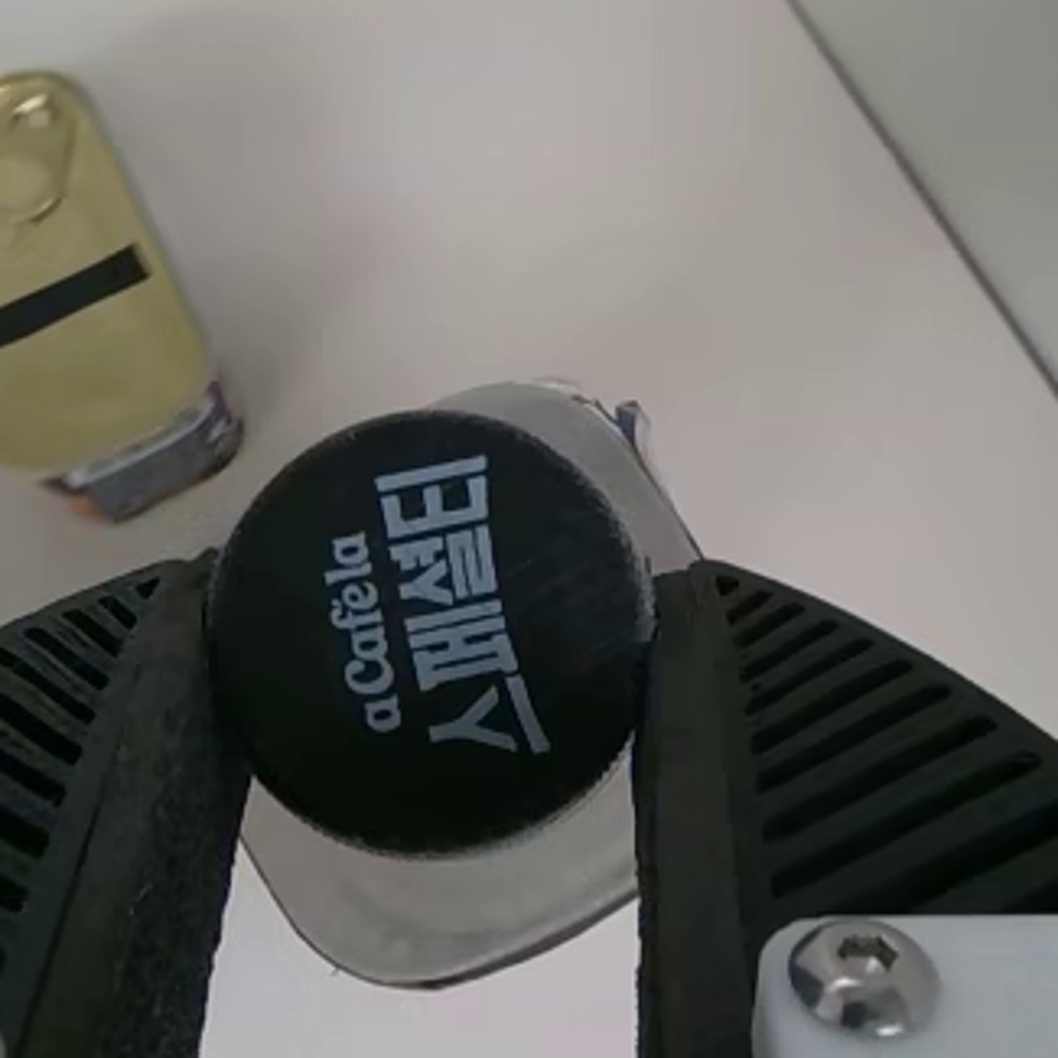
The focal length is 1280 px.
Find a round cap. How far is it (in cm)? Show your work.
Location: (434, 610)
Endpoints: (332, 438), (527, 828)
Size in the image = sqrt((527 - 332)**2 + (828 - 438)**2) = 436 px
True size ~ 3.7 cm
Distance from the camera = focal length * true size / size in the image = 1280 * 3.7 / 436 = 10.9 cm
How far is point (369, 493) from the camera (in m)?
0.11
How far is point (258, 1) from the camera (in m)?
0.36
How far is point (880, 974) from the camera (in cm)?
6.3
